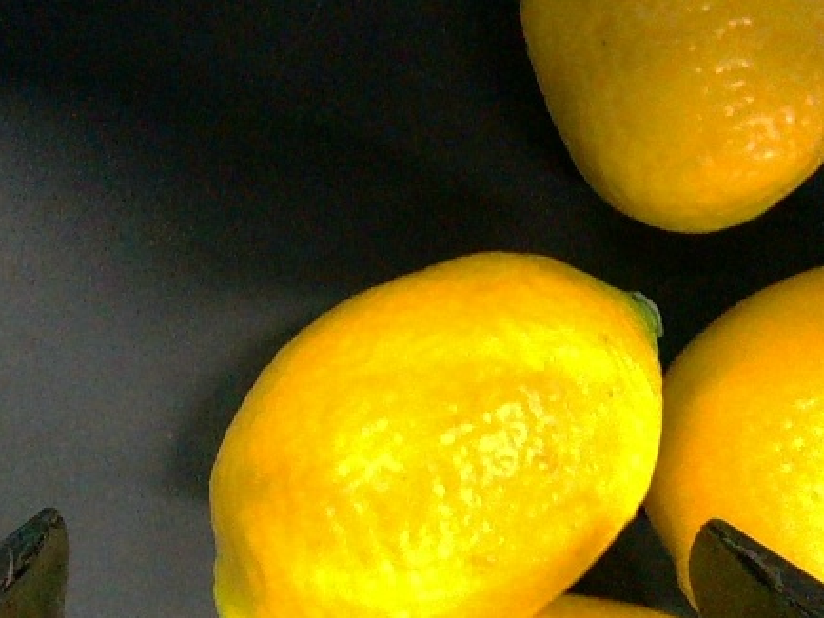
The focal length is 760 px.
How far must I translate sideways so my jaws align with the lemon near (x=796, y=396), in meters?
0.067 to the right
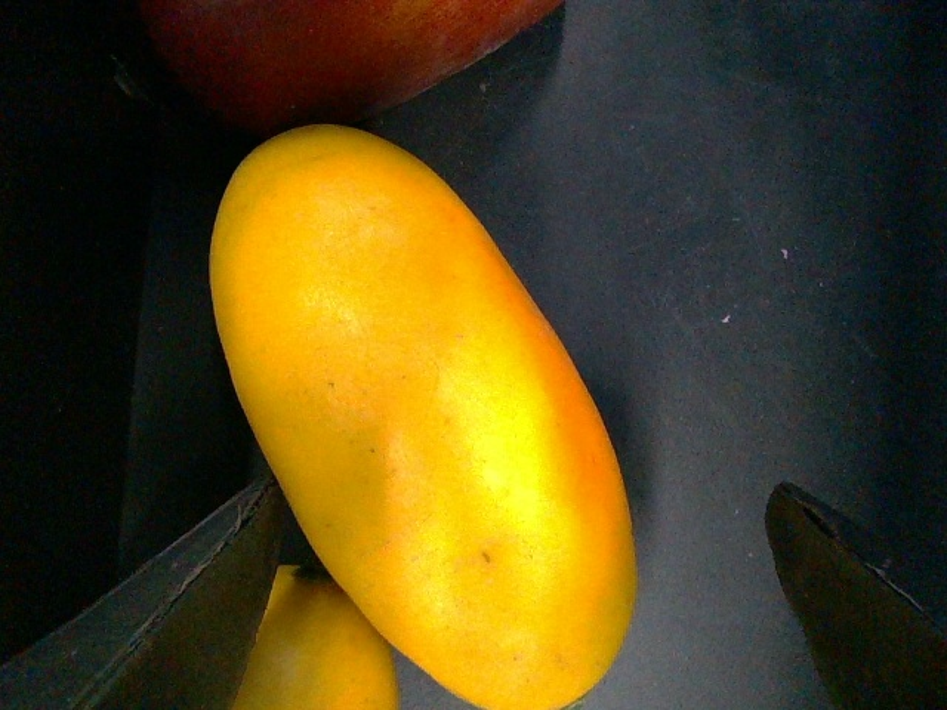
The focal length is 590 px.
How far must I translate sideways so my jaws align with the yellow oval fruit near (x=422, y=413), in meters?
0.016 to the left
